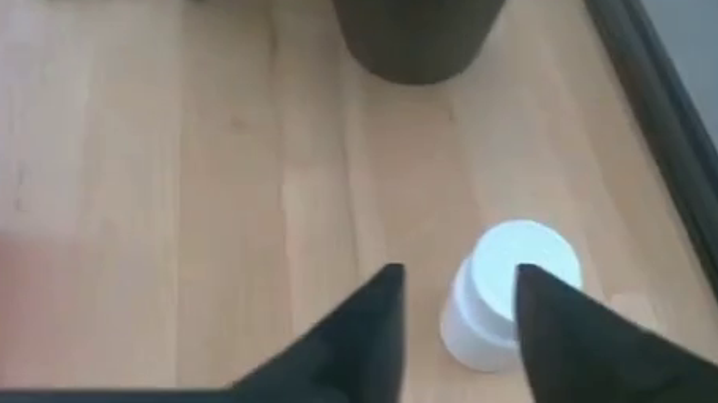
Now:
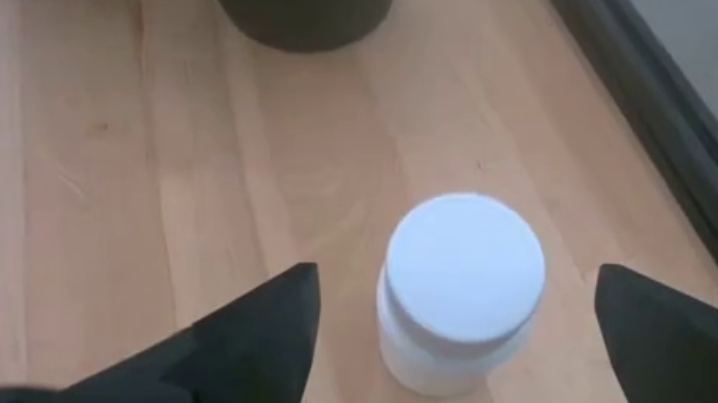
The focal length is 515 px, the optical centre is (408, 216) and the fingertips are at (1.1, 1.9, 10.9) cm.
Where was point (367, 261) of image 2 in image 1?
[442, 264]
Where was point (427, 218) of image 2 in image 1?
[504, 242]
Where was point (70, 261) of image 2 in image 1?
[211, 225]
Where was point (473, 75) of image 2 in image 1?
[540, 121]
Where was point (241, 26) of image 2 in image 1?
[356, 55]
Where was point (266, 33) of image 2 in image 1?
[376, 64]
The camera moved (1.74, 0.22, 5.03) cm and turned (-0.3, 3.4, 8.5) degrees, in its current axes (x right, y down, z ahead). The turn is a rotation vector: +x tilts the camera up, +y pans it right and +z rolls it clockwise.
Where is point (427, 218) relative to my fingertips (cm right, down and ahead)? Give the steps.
Match in image 1: (504, 242)
Lens distortion: small
Without the rotation = (504, 242) rotated by (0.3, -3.4, -8.5) degrees = (475, 227)
Parallax in x = 475 - 427 = 48 px
Pixels from centre = 475 - 408 = 67 px
Depth = (focal length * move right - pixels from centre * move ahead) / parallax = (515 * 1.74 - 67 * 5.03) / 48 = (896.1 - 337.01) / 48 = 559.09 / 48 = 11.6 cm
Right of the camera = (x - centre x) * depth / focal length = (427 - 408) * 11.6 / 515 = 0.4 cm
Down from the camera = (y - centre y) * depth / focal length = (218 - 216) * 11.6 / 515 = 0.0 cm
Offset = (right, down, depth) - fingertips = (0.4, 0.0, 11.6) - (1.1, 1.9, 10.9) = (-0.7, -1.9, 0.7) cm
Is that point where the fingertips would close? maybe
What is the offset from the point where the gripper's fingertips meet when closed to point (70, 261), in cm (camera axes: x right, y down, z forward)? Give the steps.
Match in image 1: (211, 225)
Lens distortion: small
Without the rotation = (211, 225) rotated by (0.3, -3.4, -8.5) degrees = (179, 255)
Parallax in x = 179 - 70 = 109 px
Pixels from centre = 179 - 408 = -229 px
Depth = (focal length * move right - pixels from centre * move ahead) / parallax = (515 * 1.74 - (-229) * 5.03) / 109 = (896.1 - (-1151.87)) / 109 = 2047.97 / 109 = 18.8 cm
Right of the camera ~ -12.5 cm
Down from the camera ~ 1.7 cm
Offset = (right, down, depth) - fingertips = (-12.5, 1.7, 18.8) - (1.1, 1.9, 10.9) = (-13.6, -0.2, 7.9) cm
Is that point where the fingertips would close? no
